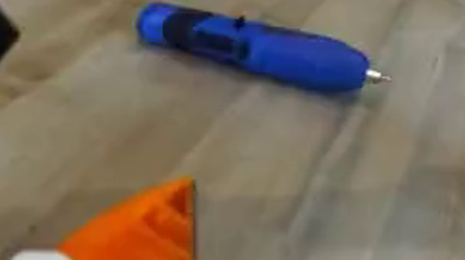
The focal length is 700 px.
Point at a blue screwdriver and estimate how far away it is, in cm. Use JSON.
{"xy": [310, 60], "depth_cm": 58.9}
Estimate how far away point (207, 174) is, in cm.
48.6
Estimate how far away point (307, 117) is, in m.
0.569
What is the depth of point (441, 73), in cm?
67.1
